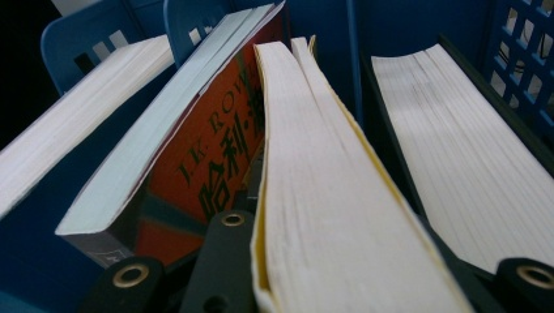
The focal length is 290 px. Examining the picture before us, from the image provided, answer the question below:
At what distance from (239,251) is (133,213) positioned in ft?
0.098

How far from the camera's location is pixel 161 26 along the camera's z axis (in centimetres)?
21.8

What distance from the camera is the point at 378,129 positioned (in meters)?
0.129

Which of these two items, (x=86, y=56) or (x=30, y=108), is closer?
(x=86, y=56)

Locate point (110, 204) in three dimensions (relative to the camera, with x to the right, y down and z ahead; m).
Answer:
(-0.041, 0.012, 0.070)

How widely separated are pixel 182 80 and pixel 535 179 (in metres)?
0.126

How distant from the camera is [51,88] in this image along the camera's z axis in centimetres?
127.1

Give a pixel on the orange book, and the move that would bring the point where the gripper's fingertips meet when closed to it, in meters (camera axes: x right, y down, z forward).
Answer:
(196, 162), offset (-0.037, -0.004, -0.013)

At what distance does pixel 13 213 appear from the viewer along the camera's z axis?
0.086 metres

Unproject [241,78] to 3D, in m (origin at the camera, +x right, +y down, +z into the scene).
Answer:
(-0.015, -0.033, 0.122)

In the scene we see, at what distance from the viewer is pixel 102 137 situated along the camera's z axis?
0.114m

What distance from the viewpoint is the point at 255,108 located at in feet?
0.470

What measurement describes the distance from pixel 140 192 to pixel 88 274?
62mm

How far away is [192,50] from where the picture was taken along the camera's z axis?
0.148 m

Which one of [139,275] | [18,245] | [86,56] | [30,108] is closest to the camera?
[139,275]

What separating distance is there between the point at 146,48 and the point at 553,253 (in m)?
0.205

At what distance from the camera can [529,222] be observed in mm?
74
